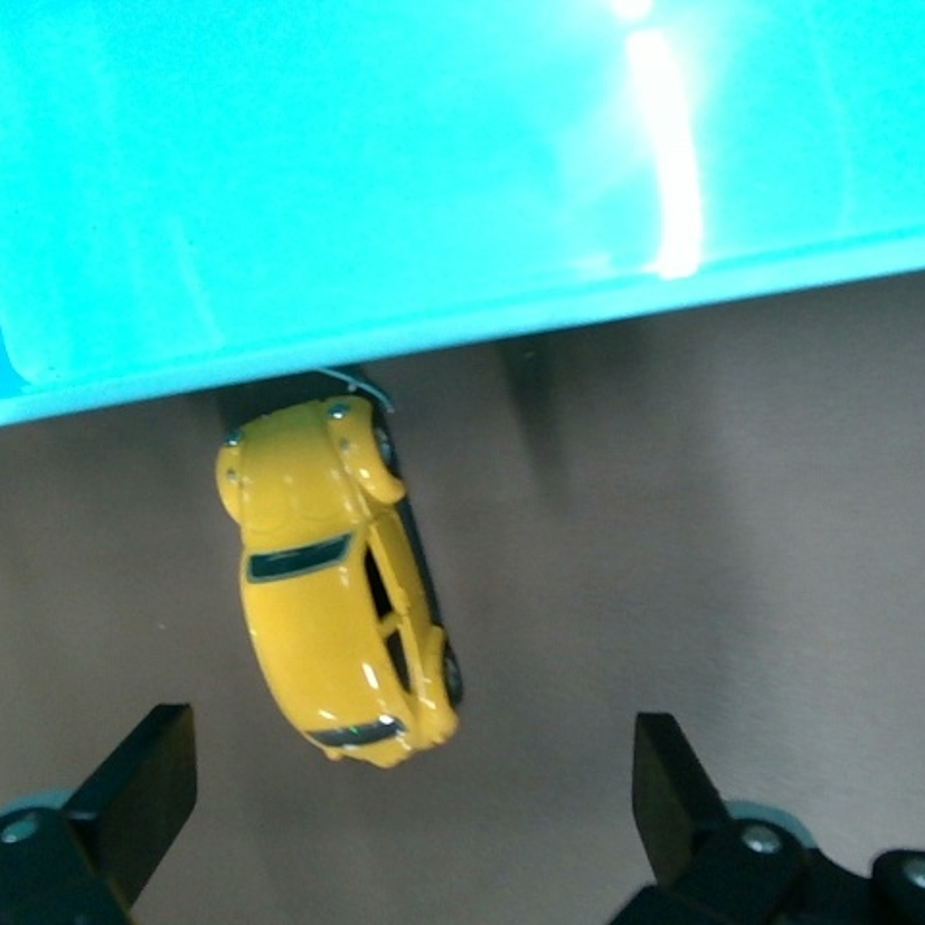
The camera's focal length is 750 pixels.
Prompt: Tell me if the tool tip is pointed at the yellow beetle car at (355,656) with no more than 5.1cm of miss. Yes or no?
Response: yes

